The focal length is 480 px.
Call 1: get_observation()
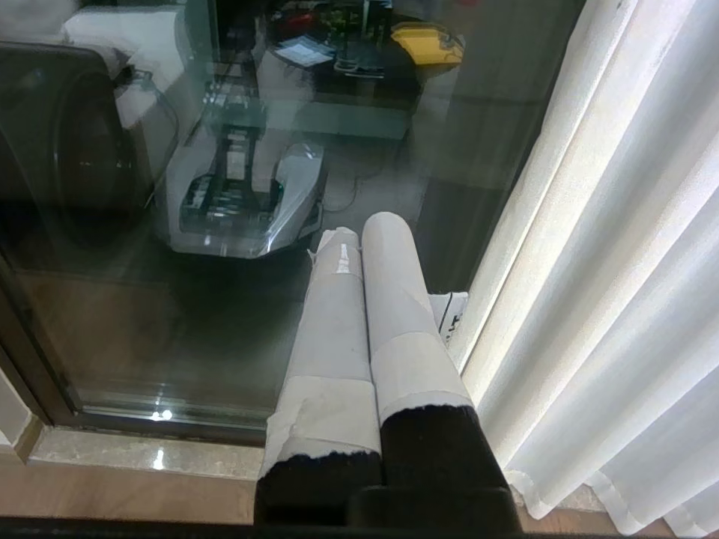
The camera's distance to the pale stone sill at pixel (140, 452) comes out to 1175 mm.
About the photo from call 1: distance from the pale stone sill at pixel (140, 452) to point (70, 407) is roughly 207 mm
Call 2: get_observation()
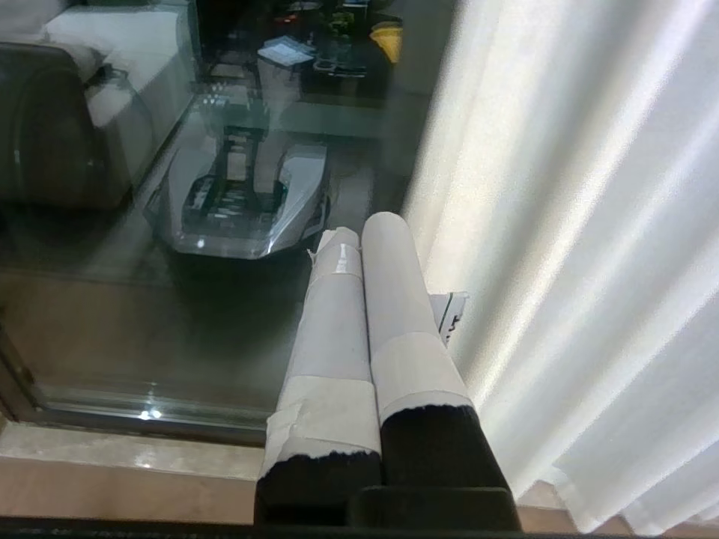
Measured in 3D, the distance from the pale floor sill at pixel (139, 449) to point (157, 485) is 106 mm.
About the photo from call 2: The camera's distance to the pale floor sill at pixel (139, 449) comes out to 1181 mm.
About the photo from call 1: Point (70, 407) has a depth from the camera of 1141 mm.
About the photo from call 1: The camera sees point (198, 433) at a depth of 1195 mm.
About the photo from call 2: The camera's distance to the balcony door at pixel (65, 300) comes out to 923 mm.
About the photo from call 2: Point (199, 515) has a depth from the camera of 1092 mm.
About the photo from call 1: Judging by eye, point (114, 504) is 1093 mm from the camera.
